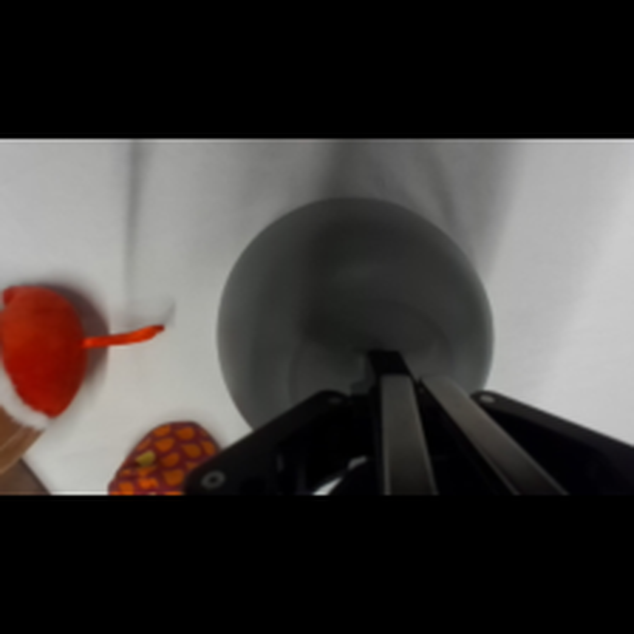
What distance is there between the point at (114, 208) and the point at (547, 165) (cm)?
About 25.6 centimetres.

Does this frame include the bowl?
yes

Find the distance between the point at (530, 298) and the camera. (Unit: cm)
The point at (530, 298) sits about 23.0 centimetres away.

